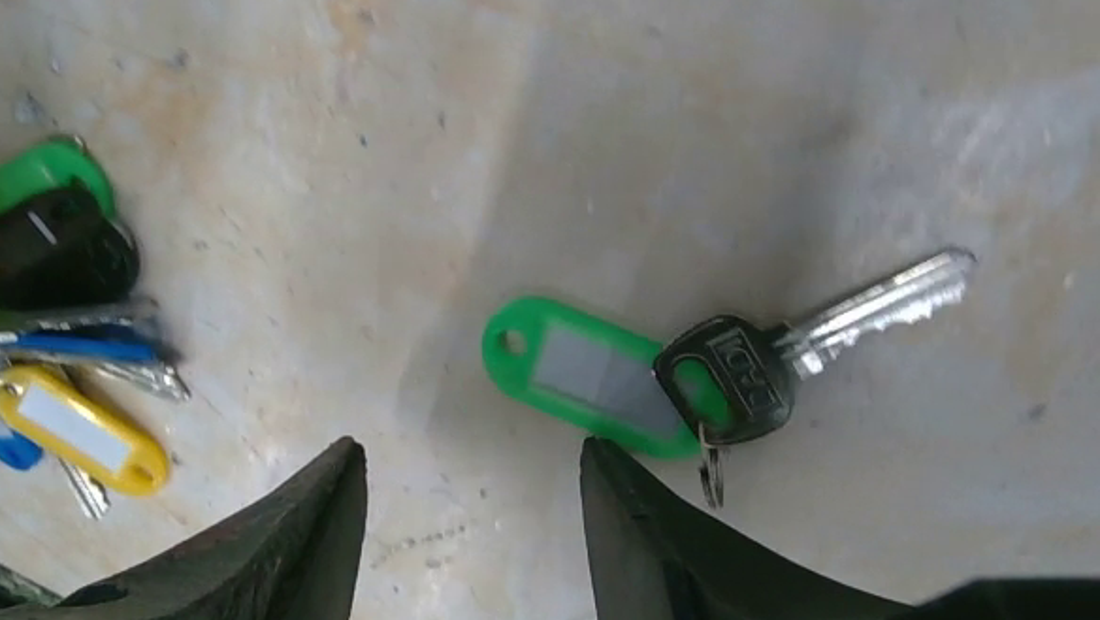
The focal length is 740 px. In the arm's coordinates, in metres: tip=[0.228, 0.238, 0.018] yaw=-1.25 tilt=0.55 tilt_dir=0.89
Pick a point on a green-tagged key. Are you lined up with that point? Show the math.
Green-tagged key: at (558, 358)
Where the gripper would land: (492, 429)
Error right in the image ≈ 0.014 m
Error up in the image ≈ 0.020 m
Image right, in the arm's axes = (cos(yaw), sin(yaw)) = (cos(-1.25), sin(-1.25)) = (0.315, -0.949)
Image up, in the arm's axes = (-sin(yaw), cos(yaw)) = (0.949, 0.315)
Move = error right · image right + error up · image up = 0.014 · (0.315, -0.949) + 0.020 · (0.949, 0.315) = (0.023, -0.007) m
Target = tip + move = (0.228, 0.238) + (0.023, -0.007) = (0.251, 0.231) m
Length of the move = √(0.023² + (-0.007)²) = 0.024 m
Lined up (within 0.02 m)? 0.024 ≥ 0.02, so no
